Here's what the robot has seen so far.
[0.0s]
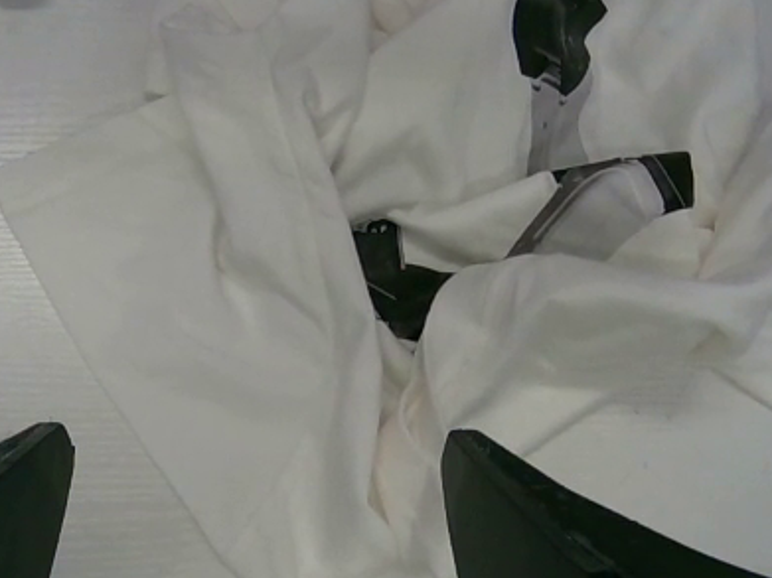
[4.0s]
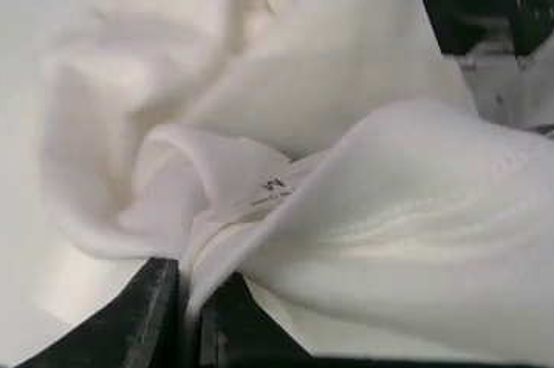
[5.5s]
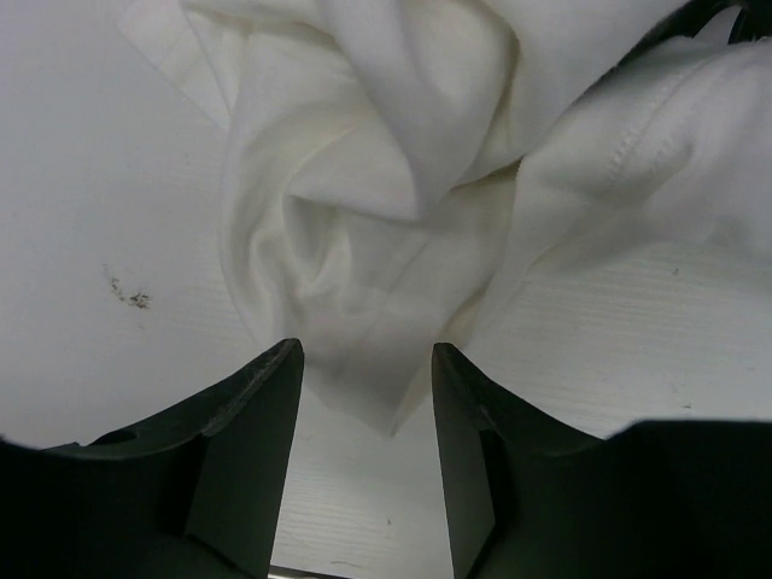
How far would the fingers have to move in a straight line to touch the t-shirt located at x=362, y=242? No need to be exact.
4 cm.

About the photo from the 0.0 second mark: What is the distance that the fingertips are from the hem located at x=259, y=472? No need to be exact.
19 cm.

